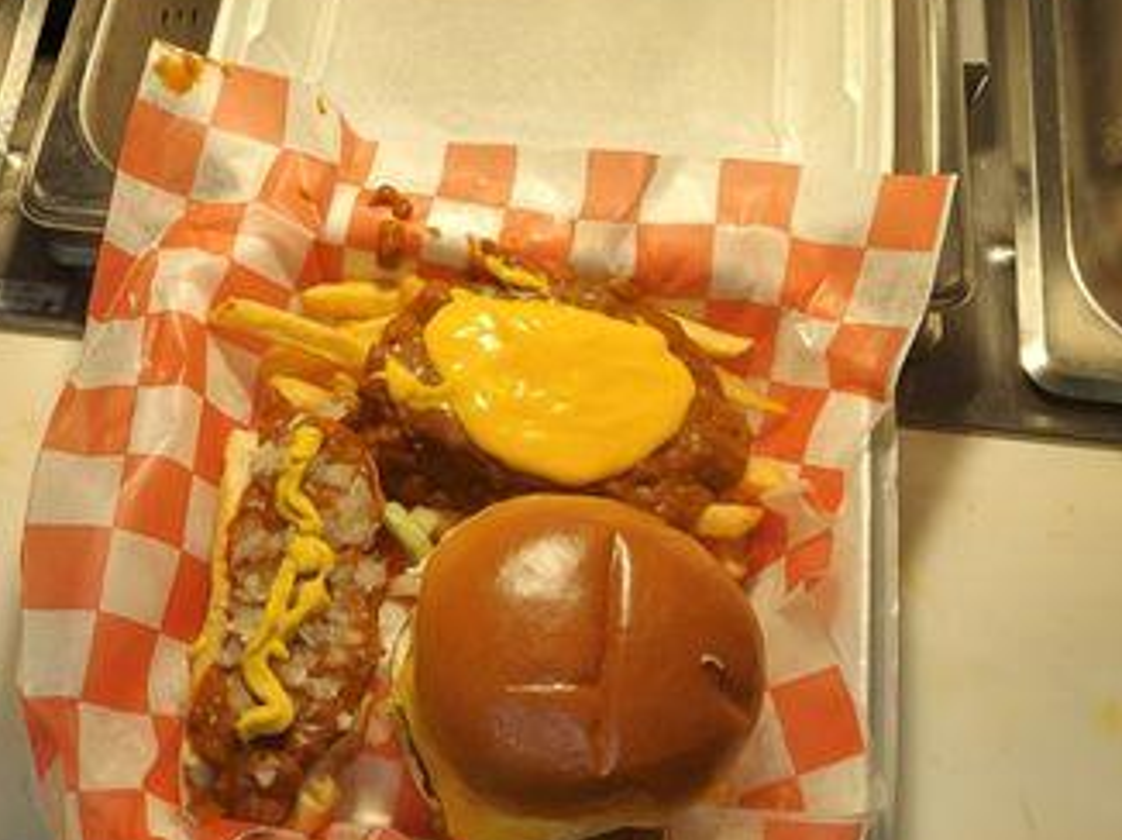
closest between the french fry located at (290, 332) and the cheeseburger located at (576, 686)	the cheeseburger
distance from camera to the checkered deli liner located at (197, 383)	514 mm
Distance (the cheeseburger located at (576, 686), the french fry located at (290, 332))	166 mm
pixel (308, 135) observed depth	535 mm
